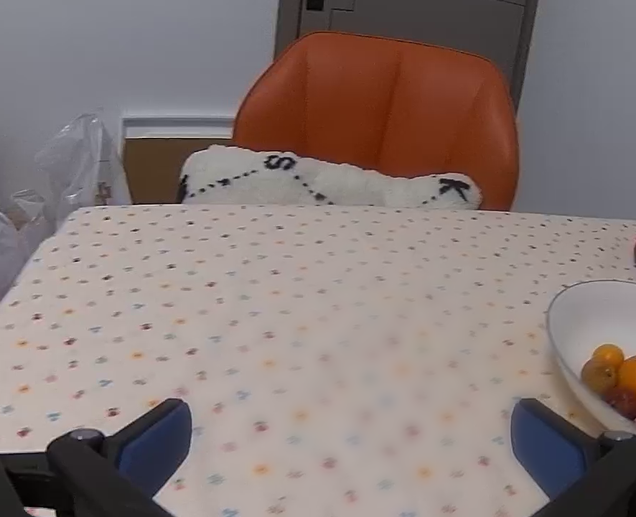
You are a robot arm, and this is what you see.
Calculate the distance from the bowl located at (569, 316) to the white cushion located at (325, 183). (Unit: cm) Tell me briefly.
50.4cm
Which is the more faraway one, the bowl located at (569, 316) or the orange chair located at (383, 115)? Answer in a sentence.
It's the orange chair.
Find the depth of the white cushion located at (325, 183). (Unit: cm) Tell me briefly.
Somewhere near 81.2cm.
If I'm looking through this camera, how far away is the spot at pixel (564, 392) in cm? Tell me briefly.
Roughly 33.2cm from the viewpoint.
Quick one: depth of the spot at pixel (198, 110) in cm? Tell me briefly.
167.5cm.
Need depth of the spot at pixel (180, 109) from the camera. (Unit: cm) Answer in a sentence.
The depth is 166.0cm.
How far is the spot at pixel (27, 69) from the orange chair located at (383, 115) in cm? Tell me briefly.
128.8cm
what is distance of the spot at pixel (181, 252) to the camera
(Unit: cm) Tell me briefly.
Roughly 46.0cm.
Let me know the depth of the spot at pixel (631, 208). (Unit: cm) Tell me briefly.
Looks like 123.5cm.
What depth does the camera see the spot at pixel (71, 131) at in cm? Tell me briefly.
Somewhere near 139.0cm.
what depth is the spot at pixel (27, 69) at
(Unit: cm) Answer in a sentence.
Its depth is about 149.3cm.
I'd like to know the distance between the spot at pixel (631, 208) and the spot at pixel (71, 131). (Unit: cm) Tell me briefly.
About 156.0cm apart.
